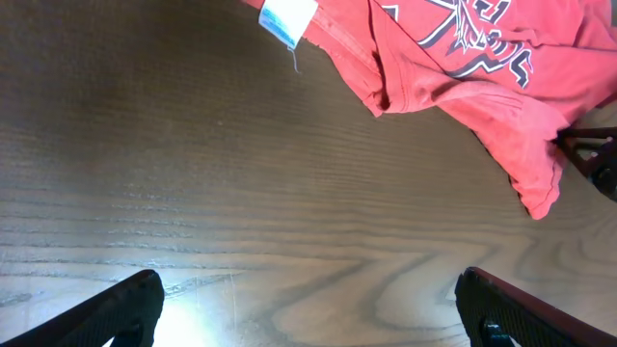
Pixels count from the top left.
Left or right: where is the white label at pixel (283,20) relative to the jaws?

Left.

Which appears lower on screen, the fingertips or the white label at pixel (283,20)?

The fingertips.

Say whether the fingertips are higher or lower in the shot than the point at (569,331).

Higher.

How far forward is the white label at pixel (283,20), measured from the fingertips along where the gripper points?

17.0 cm.

